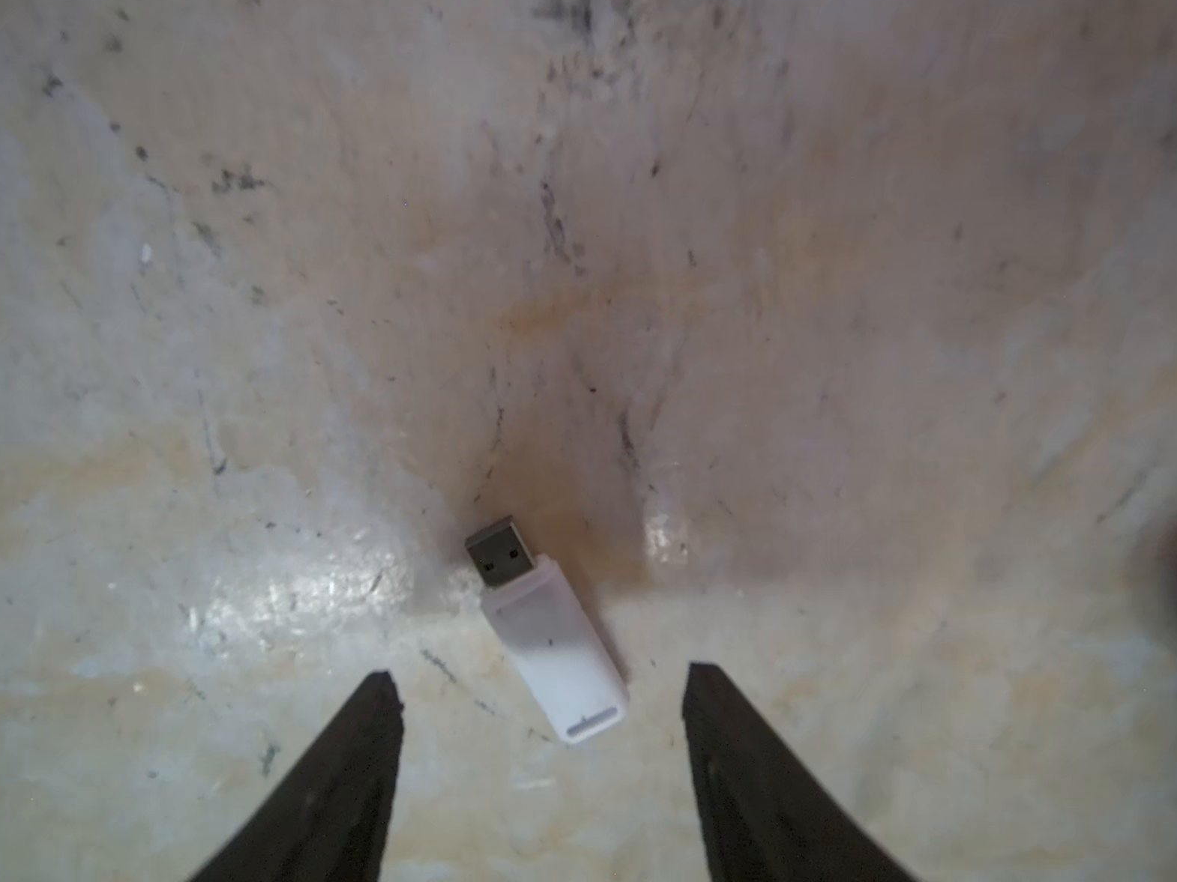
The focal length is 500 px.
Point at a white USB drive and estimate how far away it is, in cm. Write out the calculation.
Position in the image: (535, 614)
Endpoints: (486, 528), (601, 731)
Size in pixels = √((601 − 486)² + (731 − 528)²) = 233 px
True size ≈ 5.6 cm
Depth = focal length × true size ÷ size in pixels = 500 × 5.6 ÷ 233 = 12.0 cm
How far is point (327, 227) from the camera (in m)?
0.100
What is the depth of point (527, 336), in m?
0.106
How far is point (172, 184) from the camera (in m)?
0.097
